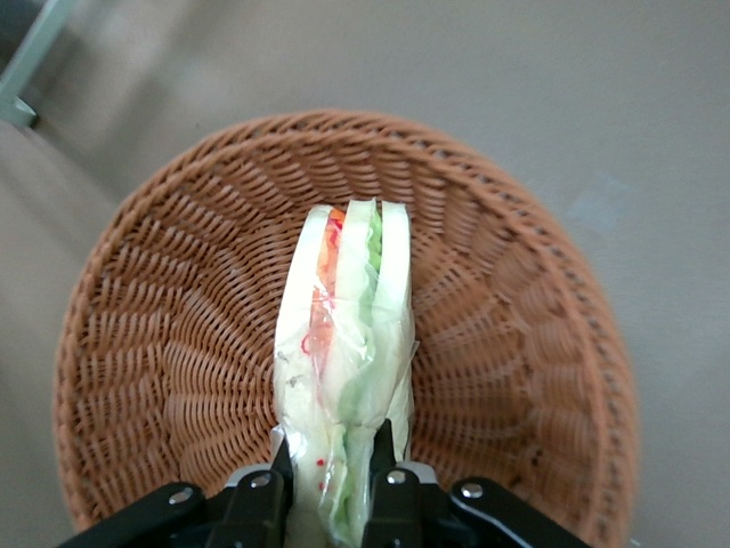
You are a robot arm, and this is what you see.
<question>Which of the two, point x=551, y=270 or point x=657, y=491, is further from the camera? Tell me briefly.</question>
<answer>Point x=657, y=491 lies farther out.</answer>
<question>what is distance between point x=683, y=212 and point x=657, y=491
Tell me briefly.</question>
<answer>That's roughly 5.8 inches.</answer>
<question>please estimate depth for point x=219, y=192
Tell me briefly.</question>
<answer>Around 9.6 inches.</answer>
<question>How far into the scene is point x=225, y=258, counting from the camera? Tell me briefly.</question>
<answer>10.8 inches from the camera.</answer>
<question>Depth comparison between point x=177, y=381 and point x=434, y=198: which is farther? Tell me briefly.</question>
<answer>That would be point x=177, y=381.</answer>
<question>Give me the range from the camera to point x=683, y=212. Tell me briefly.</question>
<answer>About 9.0 inches.</answer>
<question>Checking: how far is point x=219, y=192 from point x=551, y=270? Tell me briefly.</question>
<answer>It's about 6.9 inches.</answer>
